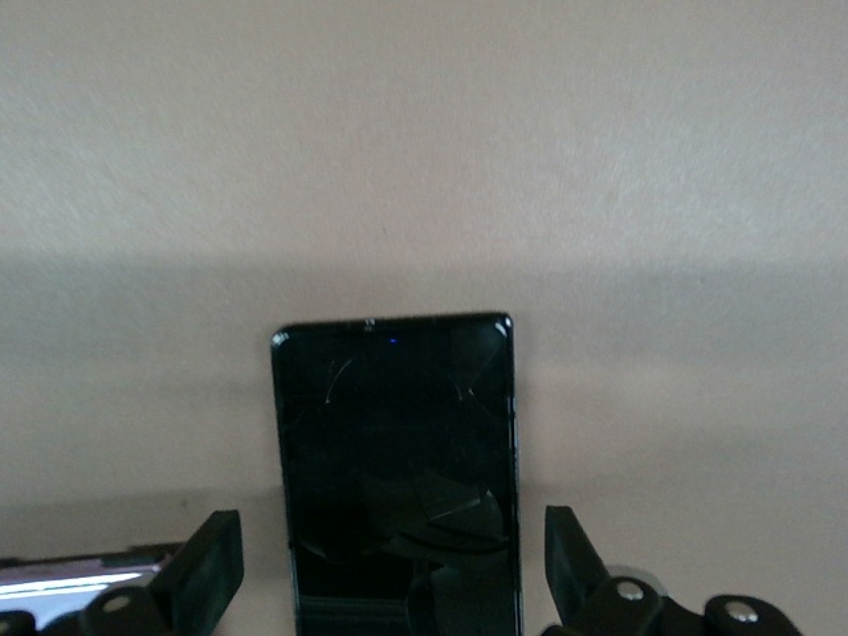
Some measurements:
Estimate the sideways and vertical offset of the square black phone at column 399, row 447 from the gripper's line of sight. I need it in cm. right: 0.2 and up: 2.6
